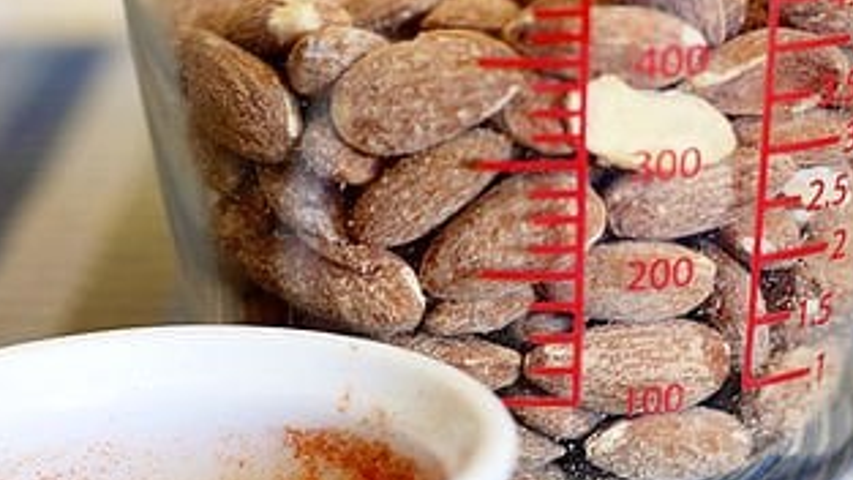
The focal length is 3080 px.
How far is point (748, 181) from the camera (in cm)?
35.4
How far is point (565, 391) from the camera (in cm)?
35.8
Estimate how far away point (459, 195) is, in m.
0.352
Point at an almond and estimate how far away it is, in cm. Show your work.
Pixel: (639, 366)
Edge pixels: (527, 372), (731, 361)
Size in the image = √((731 − 527)² + (372 − 361)²) = 204 px
Real size ≈ 2.4 cm
Distance = focal length × real size ÷ size in the image = 3080 × 2.4 ÷ 204 = 36.2 cm
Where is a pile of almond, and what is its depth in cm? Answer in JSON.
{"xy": [669, 126], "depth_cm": 34.8}
